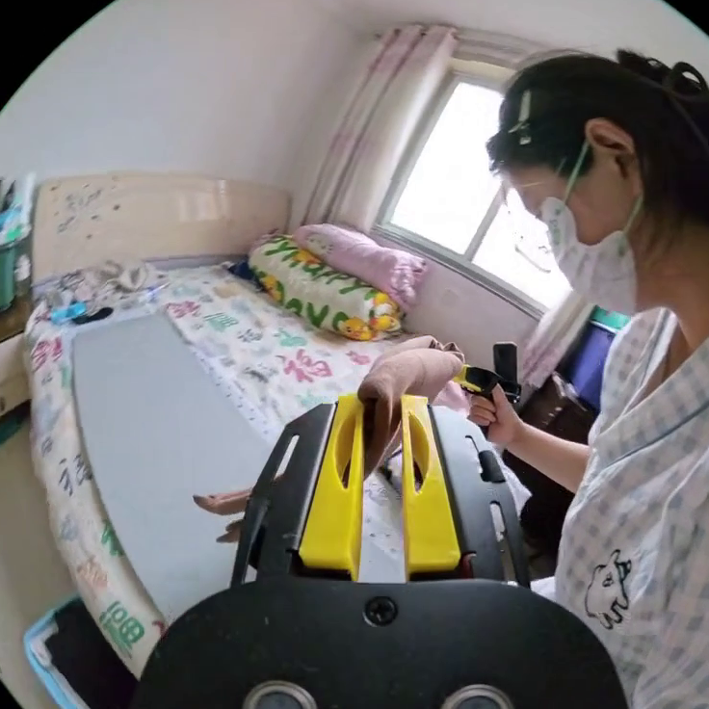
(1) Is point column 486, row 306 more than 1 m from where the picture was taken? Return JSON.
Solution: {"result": true}
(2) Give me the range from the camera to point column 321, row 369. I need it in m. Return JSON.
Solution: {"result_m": 1.2}
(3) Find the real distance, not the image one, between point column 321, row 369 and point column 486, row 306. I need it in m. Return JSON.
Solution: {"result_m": 1.2}
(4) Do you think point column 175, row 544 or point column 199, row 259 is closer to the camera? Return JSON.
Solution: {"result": "point column 175, row 544"}
